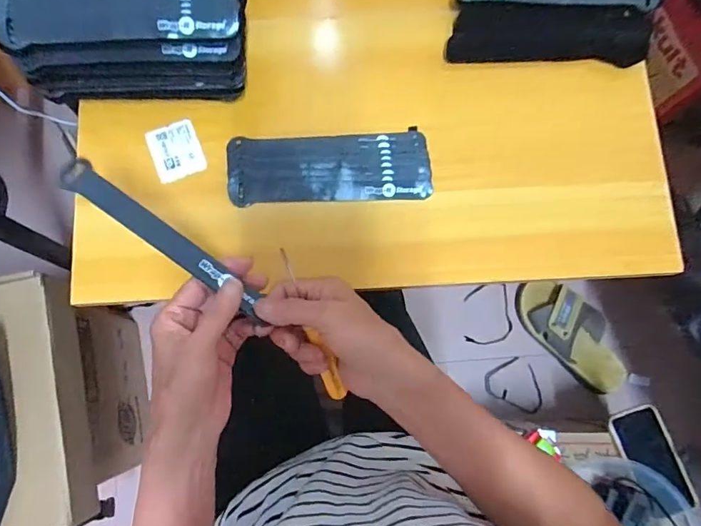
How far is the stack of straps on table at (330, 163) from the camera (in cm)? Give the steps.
Endpoints: (226, 173), (430, 163)
Actual size ≈ 20.5 cm
Size in pixels = sqrt((430 - 226)^2 + (173 - 163)^2) = 204 px
Focal length ≈ 450 px
Distance from the camera = focal length * actual size / size in pixels = 450 * 20.5 / 204 = 45.2 cm
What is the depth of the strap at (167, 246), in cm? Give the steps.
Endpoints: (67, 168), (255, 303)
Actual size ≈ 16.7 cm
Size in pixels = sqrt((255 - 67)^2 + (303 - 168)^2) = 231 px
Distance from the camera = focal length * actual size / size in pixels = 450 * 16.7 / 231 = 32.5 cm
